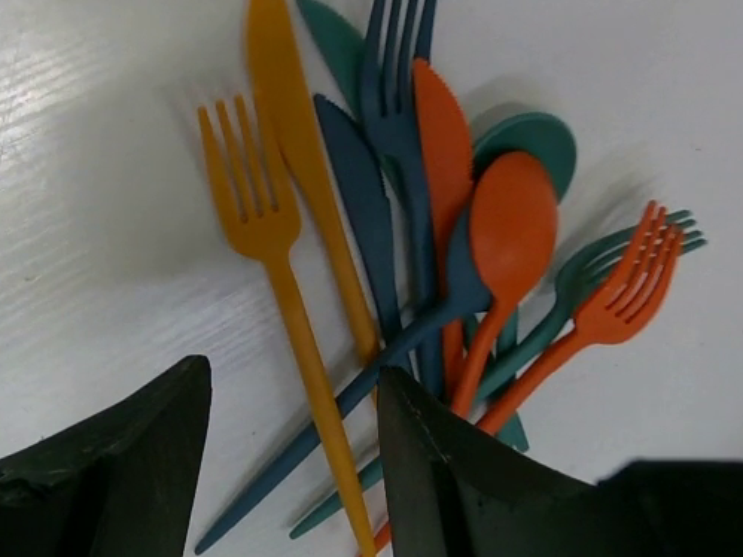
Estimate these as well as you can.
The yellow-orange knife at <285, 107> appears at a camera distance of 6 in.
The red-orange fork at <608, 316> appears at a camera distance of 7 in.
The red-orange spoon at <511, 227> appears at a camera distance of 7 in.
The dark blue knife at <359, 197> appears at a camera distance of 7 in.
The yellow-orange plastic fork at <259, 227> appears at a camera distance of 7 in.
The dark blue fork at <401, 70> appears at a camera distance of 6 in.
The fingertips would draw even with the teal fork at <590, 259> after a forward move of 2 in.
